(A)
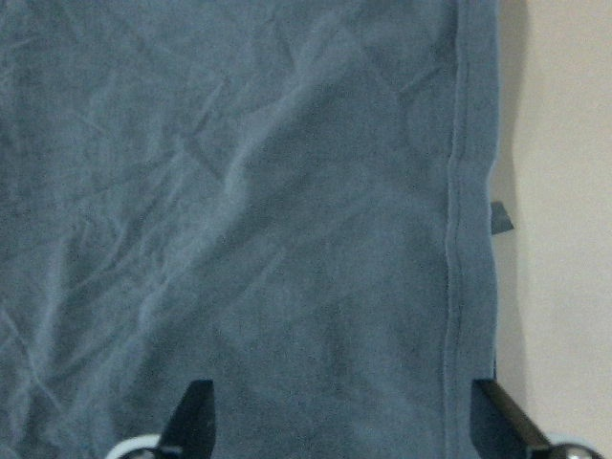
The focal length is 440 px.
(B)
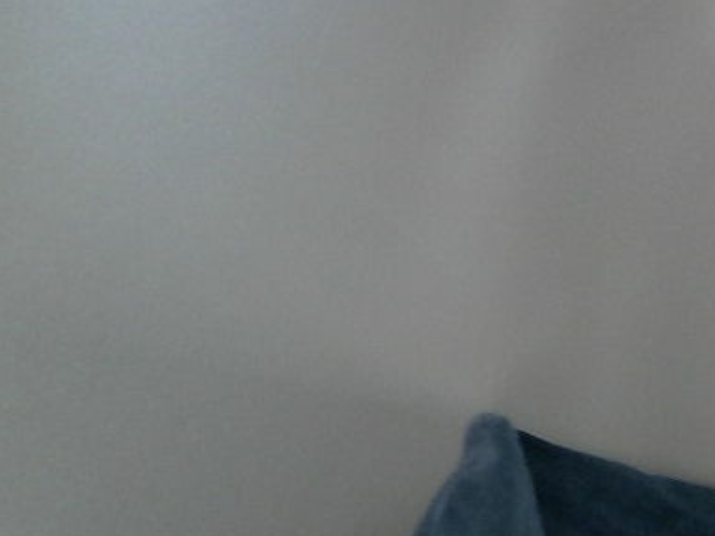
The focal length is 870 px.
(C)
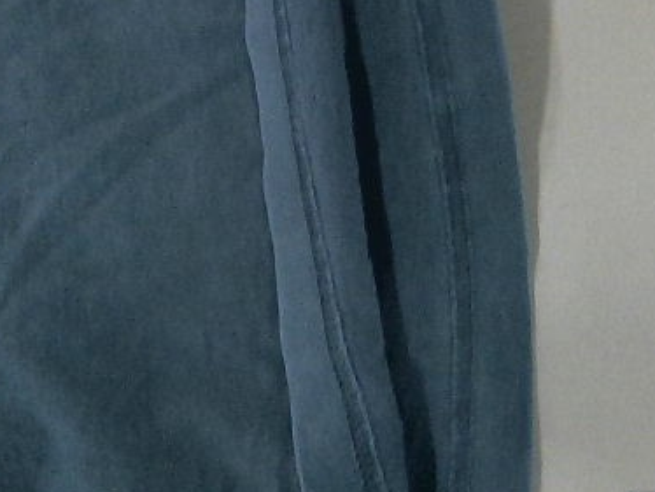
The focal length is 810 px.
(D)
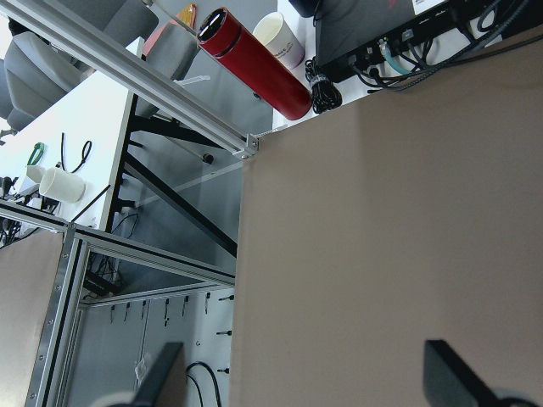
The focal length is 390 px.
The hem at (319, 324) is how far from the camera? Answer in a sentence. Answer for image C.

The hem at (319, 324) lies at roughly 22.9 centimeters from the camera.

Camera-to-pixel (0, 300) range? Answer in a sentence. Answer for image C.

The estimated depth of pixel (0, 300) from the camera is 25.6 centimeters.

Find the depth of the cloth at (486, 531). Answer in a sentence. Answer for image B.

The camera sees the cloth at (486, 531) at a depth of 16.4 centimeters.

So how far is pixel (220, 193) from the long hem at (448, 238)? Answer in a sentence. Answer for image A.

The distance from pixel (220, 193) to the long hem at (448, 238) is 13.1 centimeters.

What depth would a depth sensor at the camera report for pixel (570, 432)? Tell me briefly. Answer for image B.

The photo places pixel (570, 432) at a depth of 23.7 centimeters.

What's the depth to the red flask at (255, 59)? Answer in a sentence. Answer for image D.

The red flask at (255, 59) is at a depth of 64.6 centimeters.

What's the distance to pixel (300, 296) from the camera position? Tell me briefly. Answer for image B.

The depth of pixel (300, 296) is 24.0 centimeters.

